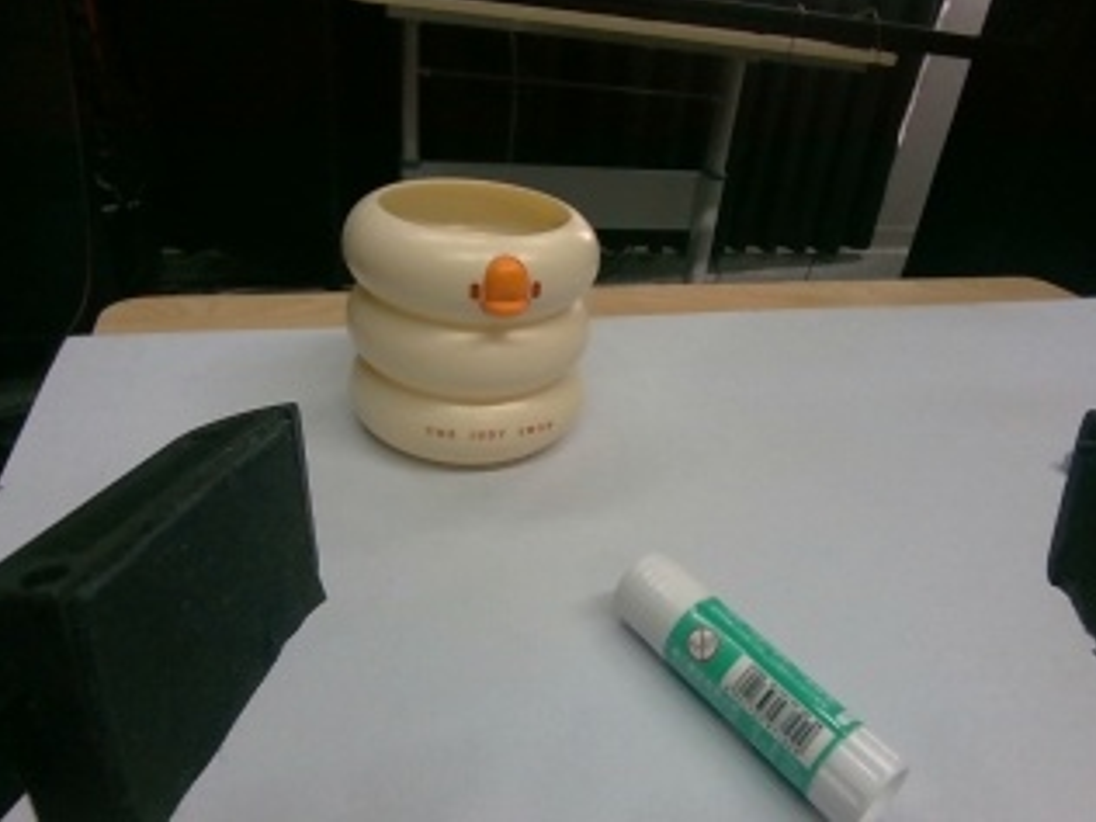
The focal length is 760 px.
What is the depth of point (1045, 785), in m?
0.22
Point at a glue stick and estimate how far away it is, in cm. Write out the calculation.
Location: (841, 768)
Edge pixels: (729, 718), (783, 659)
Size in pixels = √((783 - 729)² + (718 - 659)²) = 80 px
Actual size ≈ 2.2 cm
Distance = focal length · actual size / size in pixels = 760 · 2.2 / 80 = 20.9 cm
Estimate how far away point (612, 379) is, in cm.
40.4
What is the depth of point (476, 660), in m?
0.23
